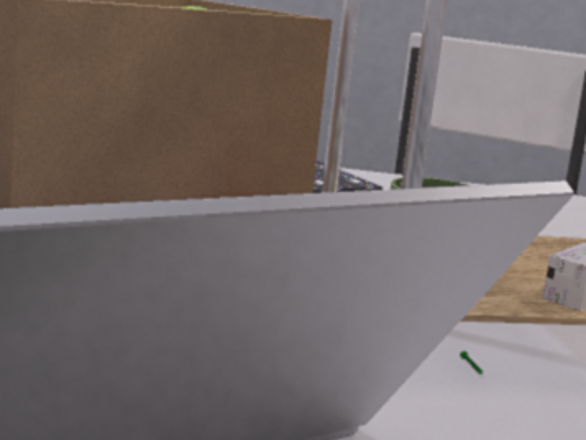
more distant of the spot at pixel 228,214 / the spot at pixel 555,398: the spot at pixel 555,398
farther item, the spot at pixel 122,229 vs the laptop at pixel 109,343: the laptop at pixel 109,343
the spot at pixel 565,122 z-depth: 75 in
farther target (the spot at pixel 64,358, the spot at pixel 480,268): the spot at pixel 480,268
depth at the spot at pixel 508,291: 31 in
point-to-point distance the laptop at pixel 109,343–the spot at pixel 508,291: 21 in
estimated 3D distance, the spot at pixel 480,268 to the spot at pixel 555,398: 9 in
